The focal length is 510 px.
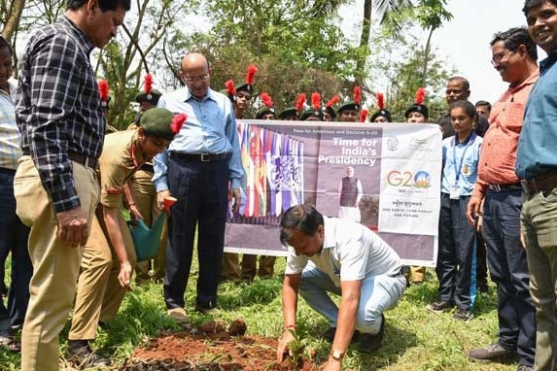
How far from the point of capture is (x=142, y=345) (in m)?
3.56

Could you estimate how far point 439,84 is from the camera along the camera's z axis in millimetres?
25951

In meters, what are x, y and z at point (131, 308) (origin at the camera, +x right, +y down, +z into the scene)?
(-1.17, 0.98, 4.14)

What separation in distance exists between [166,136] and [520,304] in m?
2.39

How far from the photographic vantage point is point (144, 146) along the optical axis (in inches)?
132

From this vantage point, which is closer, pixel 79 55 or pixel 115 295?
pixel 79 55

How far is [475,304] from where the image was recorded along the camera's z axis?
4696mm

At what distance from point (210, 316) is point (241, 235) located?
1367 millimetres

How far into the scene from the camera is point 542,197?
2.46m

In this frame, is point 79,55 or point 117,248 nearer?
point 79,55

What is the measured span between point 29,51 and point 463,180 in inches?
141

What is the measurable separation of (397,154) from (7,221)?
11.6 ft

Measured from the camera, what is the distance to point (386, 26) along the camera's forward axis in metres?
17.2

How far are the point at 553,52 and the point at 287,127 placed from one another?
335cm

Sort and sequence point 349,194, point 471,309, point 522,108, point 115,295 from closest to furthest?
point 522,108
point 115,295
point 471,309
point 349,194

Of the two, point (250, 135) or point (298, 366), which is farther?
point (250, 135)

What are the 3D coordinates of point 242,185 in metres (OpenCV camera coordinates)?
(-0.34, -0.01, 4.90)

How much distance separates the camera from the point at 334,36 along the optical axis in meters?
17.1

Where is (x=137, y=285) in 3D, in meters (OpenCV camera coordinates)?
(-1.44, 1.02, 5.31)

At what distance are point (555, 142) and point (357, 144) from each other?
119 inches

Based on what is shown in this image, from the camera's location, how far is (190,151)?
14.1 ft

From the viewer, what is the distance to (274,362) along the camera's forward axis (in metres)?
3.23

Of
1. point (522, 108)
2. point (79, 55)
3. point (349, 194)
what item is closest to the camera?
point (79, 55)
